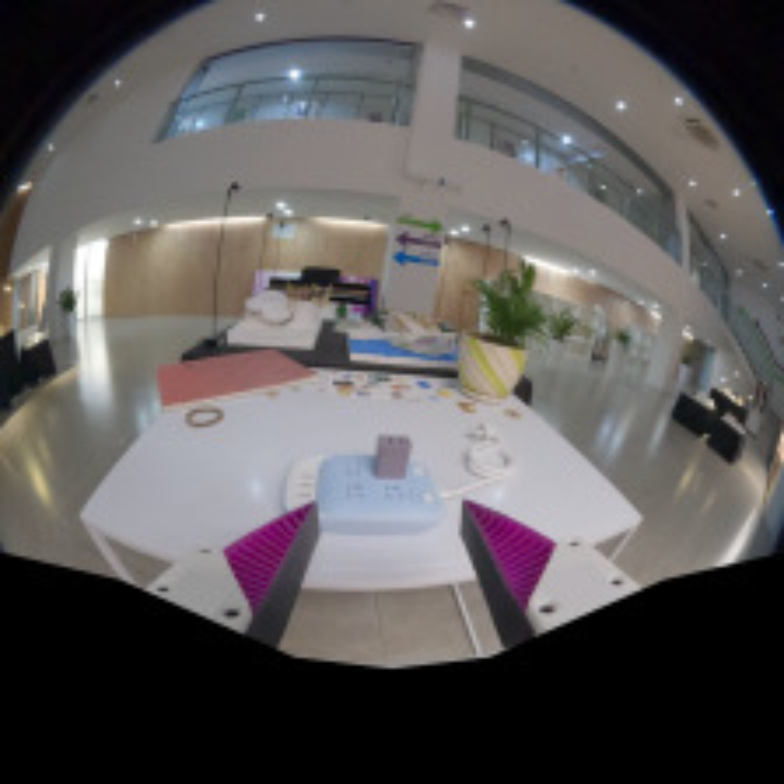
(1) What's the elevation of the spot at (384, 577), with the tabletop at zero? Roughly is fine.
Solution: 0 millimetres
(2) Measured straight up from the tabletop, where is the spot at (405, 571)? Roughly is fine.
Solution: 0 millimetres
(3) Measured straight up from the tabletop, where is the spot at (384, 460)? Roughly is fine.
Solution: 63 millimetres
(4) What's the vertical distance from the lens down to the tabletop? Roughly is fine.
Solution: 259 millimetres
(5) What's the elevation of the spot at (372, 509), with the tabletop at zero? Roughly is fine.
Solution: 35 millimetres
